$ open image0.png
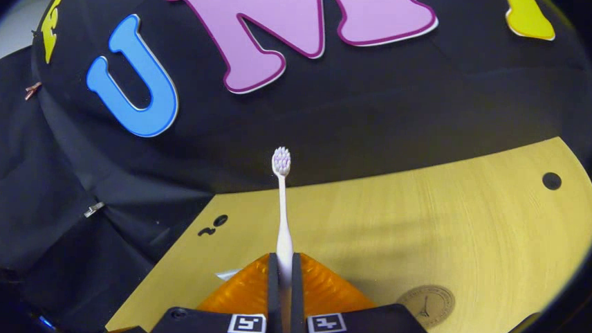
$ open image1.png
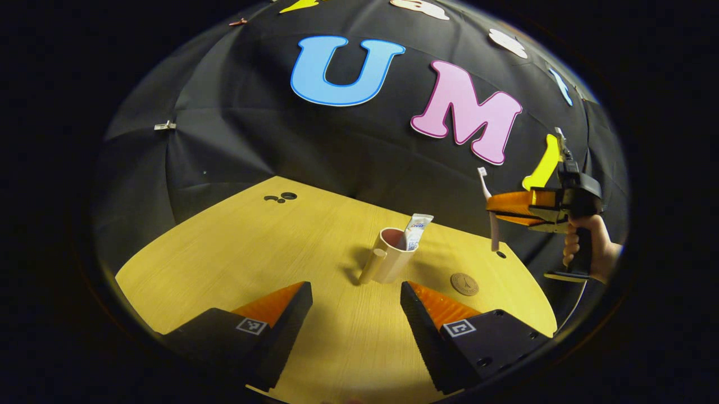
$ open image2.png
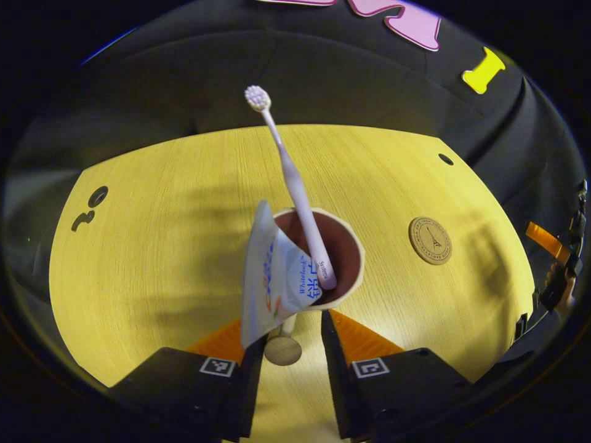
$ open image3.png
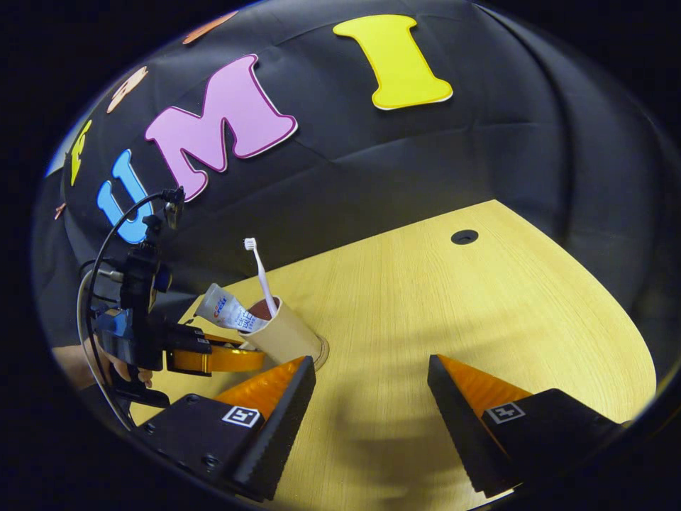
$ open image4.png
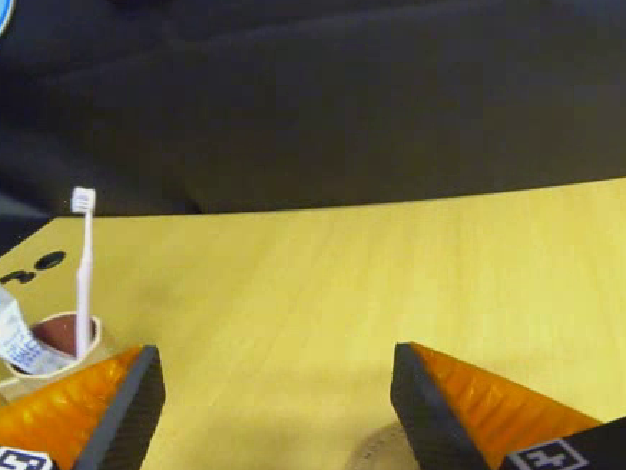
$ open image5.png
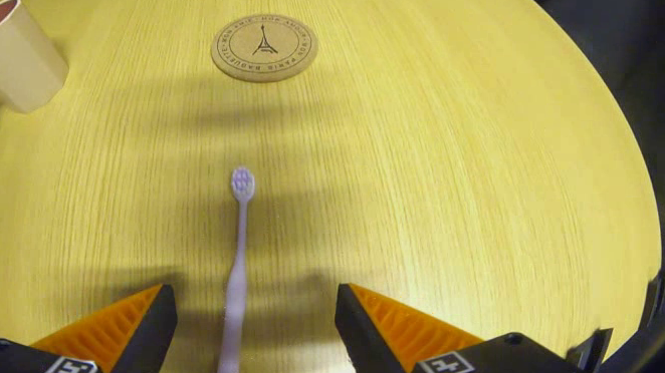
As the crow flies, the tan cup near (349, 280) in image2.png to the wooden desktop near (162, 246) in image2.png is 21cm.
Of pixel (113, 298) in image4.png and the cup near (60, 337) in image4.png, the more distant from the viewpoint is pixel (113, 298) in image4.png.
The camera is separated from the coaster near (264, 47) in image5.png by 25cm.
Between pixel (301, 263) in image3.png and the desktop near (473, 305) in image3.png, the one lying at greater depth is pixel (301, 263) in image3.png.
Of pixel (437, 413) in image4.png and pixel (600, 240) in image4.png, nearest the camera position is pixel (437, 413) in image4.png.
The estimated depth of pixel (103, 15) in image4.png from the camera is 37cm.
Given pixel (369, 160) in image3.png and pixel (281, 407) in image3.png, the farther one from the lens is pixel (369, 160) in image3.png.
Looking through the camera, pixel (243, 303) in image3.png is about 57cm away.
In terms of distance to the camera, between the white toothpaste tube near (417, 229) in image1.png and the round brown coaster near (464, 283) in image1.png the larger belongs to the round brown coaster.
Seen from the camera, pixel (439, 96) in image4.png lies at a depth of 39cm.
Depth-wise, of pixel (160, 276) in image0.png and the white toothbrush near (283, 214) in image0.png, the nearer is the white toothbrush near (283, 214) in image0.png.
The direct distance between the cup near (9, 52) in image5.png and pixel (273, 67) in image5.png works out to 22cm.
